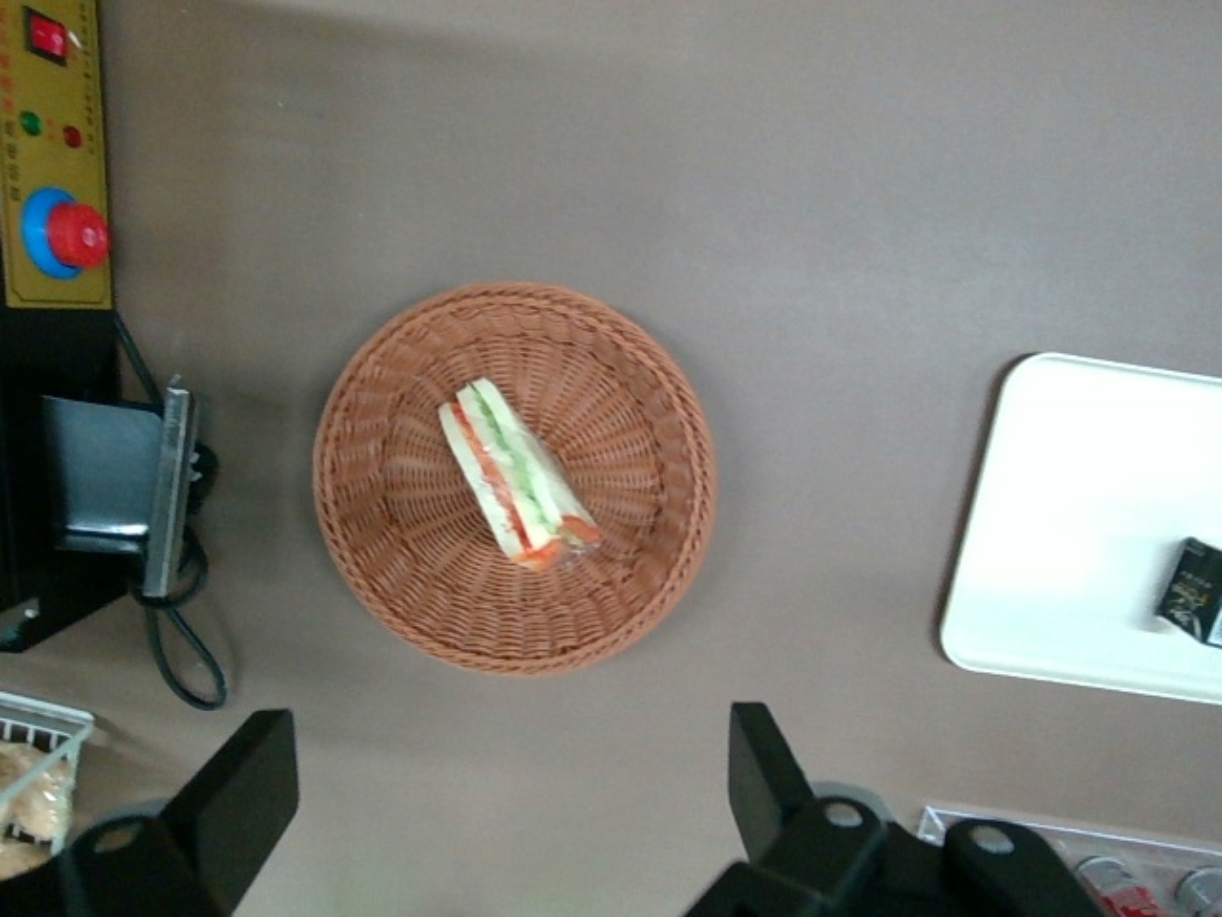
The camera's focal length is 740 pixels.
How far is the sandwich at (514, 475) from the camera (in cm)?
52.0
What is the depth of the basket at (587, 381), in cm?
53.9
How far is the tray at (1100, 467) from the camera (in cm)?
61.7
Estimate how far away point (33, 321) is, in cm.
47.9
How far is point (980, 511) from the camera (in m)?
0.596
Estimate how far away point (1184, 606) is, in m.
0.593
